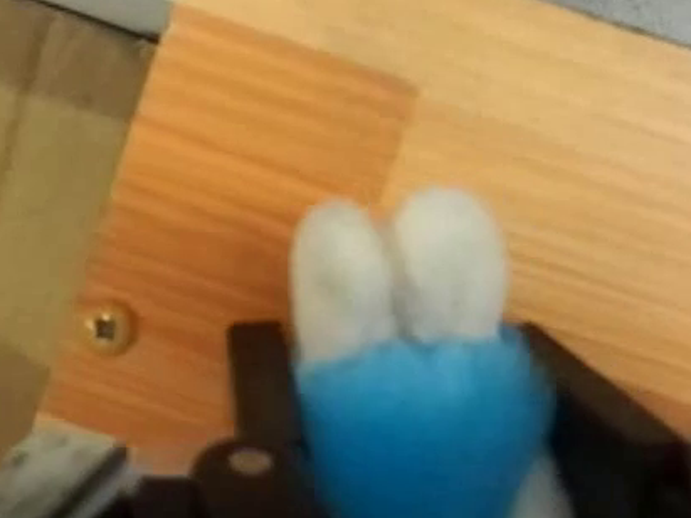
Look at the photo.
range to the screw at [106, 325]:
17 centimeters.
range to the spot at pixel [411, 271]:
16 centimeters.
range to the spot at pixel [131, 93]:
26 centimeters.
